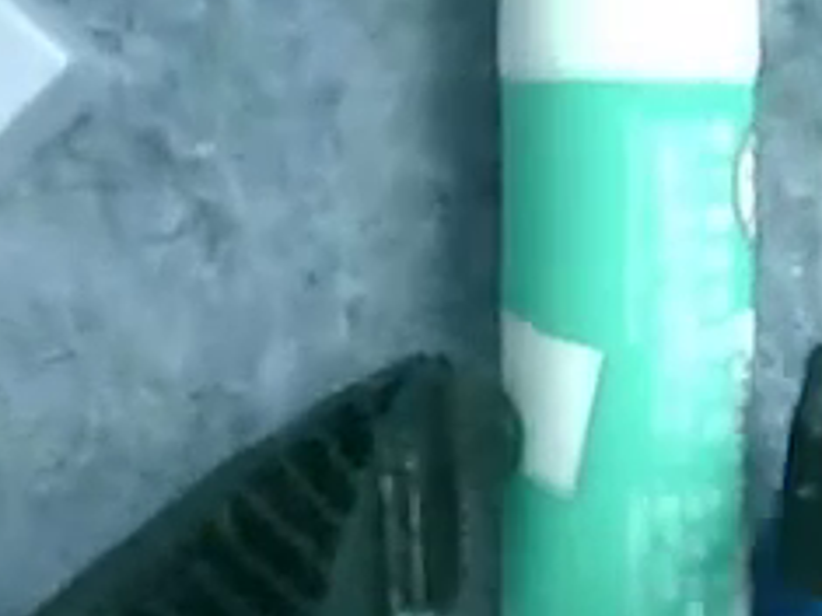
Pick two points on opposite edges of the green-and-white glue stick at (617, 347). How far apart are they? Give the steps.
Real size ≈ 1.9 cm
Endpoints: (503, 347), (755, 348)
Size in the image = √((755 − 503)² + (348 − 347)²) = 252 px
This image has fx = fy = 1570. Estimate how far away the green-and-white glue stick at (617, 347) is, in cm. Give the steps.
Distance from the camera = focal length × real size / size in the image = 1570 × 1.9 / 252 = 11.8 cm
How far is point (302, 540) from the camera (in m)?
0.103
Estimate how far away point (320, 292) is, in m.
0.130
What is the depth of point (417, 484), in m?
0.111
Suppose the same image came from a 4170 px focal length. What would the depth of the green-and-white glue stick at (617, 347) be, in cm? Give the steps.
Distance from the camera = focal length × real size / size in the image = 4170 × 1.9 / 252 = 31.4 cm
